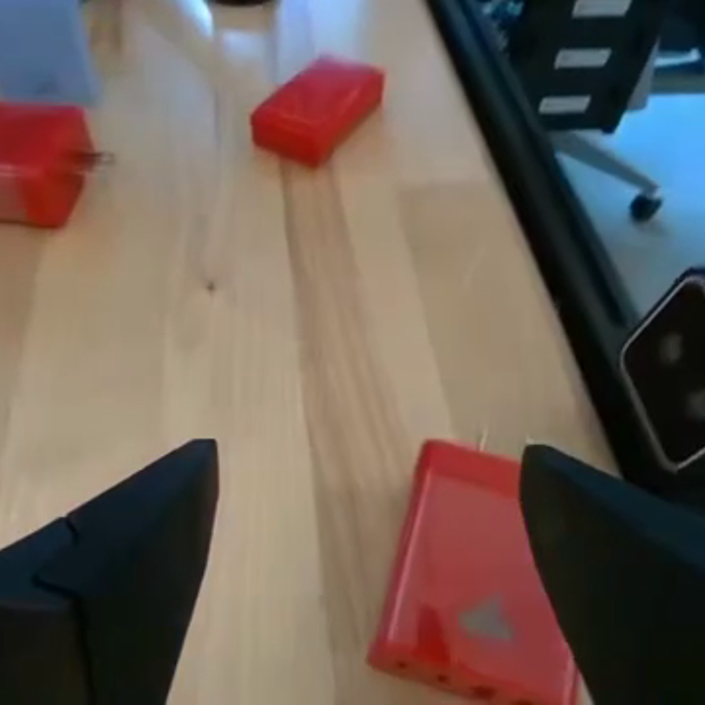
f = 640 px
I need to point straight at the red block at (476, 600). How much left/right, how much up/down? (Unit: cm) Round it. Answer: Right by 3 centimeters; down by 5 centimeters.
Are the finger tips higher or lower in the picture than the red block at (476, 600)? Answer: Higher.
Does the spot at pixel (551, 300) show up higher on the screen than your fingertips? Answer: Yes.
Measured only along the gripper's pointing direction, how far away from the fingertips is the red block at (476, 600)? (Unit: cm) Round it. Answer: ~2 centimeters.
